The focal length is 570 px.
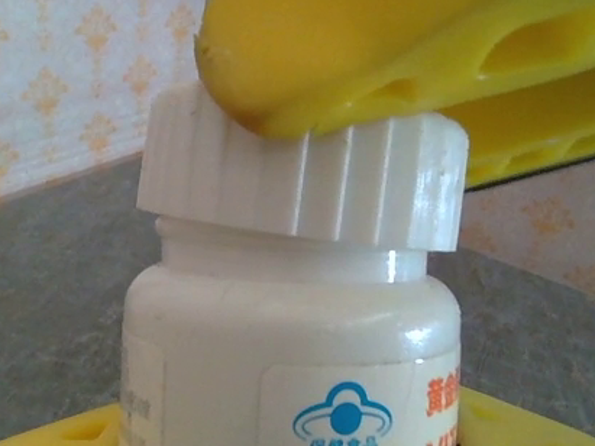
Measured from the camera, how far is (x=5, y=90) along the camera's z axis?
1.828ft

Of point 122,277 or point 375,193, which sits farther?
point 122,277

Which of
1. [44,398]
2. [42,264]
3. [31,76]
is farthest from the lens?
[31,76]

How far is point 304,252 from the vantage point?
6.1 cm

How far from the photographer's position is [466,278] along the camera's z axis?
23.12 inches

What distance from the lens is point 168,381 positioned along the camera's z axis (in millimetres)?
61

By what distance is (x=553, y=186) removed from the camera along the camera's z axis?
0.659m

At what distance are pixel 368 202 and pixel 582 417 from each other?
1.458 ft

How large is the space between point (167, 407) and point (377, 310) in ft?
0.081

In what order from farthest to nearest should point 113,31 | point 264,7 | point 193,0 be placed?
1. point 193,0
2. point 113,31
3. point 264,7

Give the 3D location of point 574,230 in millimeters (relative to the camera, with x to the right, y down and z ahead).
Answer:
(318, 9, 664)

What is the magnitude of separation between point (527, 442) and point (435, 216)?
0.111ft

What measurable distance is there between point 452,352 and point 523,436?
0.063ft

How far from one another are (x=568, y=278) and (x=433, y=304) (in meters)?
0.689

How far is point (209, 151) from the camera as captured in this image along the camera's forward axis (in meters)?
0.060

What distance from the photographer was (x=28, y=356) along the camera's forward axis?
15.35 inches

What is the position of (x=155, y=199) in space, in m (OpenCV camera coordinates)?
(-0.016, -0.003, 0.066)

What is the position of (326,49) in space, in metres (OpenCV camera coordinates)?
(0.003, -0.016, 0.053)

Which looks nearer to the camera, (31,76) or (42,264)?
(42,264)

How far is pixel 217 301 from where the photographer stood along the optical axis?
0.198 feet

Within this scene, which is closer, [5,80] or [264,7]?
[264,7]

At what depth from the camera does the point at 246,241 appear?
0.202 feet
